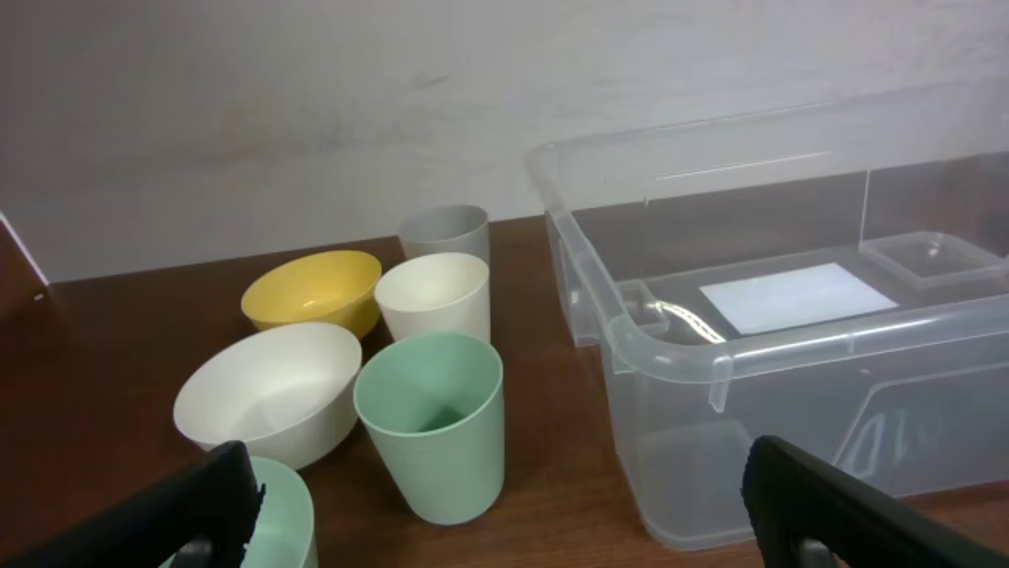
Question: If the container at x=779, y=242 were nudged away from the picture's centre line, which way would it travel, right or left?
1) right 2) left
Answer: 1) right

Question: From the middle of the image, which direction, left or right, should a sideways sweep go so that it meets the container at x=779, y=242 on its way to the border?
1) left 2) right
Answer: 2) right

